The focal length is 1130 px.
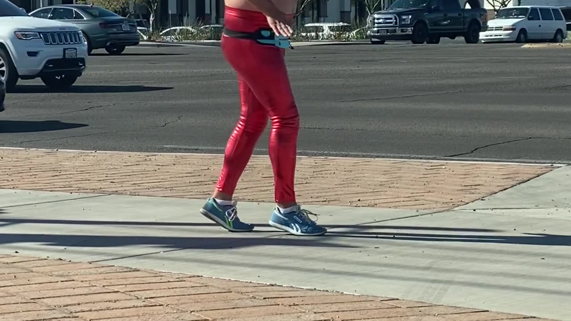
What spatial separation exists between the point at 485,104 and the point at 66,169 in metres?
7.82

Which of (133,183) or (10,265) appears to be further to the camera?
(133,183)

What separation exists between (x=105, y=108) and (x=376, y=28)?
97.0 feet

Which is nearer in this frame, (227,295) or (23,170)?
(227,295)

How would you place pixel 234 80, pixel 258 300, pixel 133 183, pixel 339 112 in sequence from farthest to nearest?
pixel 234 80 → pixel 339 112 → pixel 133 183 → pixel 258 300

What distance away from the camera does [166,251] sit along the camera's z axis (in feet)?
20.7

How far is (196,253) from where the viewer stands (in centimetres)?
623

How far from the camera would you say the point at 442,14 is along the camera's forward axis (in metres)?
44.5

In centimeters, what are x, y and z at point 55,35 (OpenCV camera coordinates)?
(-390, -213, 1914)

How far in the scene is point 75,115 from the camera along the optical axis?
50.7 feet

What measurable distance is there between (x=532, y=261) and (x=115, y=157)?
568 centimetres

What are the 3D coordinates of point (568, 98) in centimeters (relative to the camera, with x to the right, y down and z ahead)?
(417, -91, 1664)

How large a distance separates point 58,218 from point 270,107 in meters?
1.78

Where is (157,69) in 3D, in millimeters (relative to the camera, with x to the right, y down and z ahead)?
(-2868, -2030, 25203)

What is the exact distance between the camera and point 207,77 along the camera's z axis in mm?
22078

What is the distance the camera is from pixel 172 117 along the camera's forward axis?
15.0 metres

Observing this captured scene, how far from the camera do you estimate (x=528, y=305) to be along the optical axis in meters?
4.97

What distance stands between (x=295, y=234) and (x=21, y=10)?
14.2 meters

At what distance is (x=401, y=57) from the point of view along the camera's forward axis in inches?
1172

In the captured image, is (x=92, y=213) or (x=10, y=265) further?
(x=92, y=213)

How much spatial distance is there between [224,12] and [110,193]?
2.33 metres

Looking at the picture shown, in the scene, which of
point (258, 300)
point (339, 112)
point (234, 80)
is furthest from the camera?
point (234, 80)

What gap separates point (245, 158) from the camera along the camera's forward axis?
22.5ft
